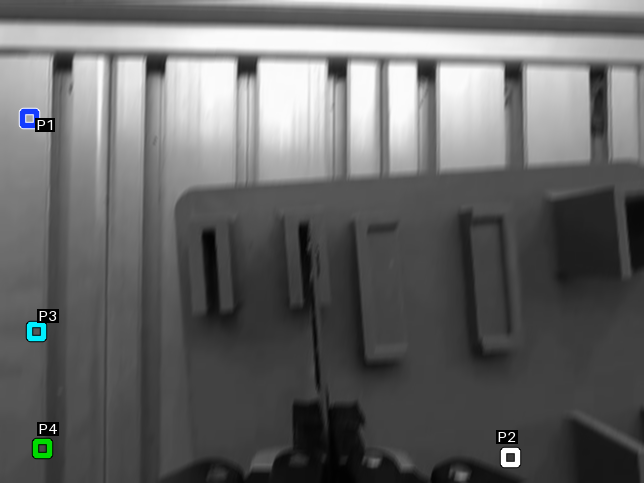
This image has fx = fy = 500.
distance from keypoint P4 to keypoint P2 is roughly 0.20 m
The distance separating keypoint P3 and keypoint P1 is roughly 0.09 m.
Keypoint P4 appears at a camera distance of 0.20 m.
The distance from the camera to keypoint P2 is 0.21 m.
